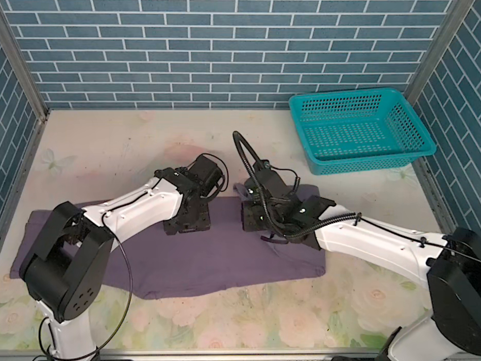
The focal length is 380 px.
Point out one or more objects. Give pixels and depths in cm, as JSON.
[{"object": "teal plastic basket", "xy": [342, 142], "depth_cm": 115.9}]
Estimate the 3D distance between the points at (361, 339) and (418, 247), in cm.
42.3
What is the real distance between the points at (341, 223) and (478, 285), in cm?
18.0
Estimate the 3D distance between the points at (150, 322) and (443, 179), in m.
0.878
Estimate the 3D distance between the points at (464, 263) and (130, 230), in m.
0.458
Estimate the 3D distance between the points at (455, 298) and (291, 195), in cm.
29.3
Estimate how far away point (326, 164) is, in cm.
100.4
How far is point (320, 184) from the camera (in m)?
1.039
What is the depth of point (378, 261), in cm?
53.9
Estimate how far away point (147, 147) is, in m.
1.142
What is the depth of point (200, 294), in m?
0.864
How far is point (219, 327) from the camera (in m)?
0.821
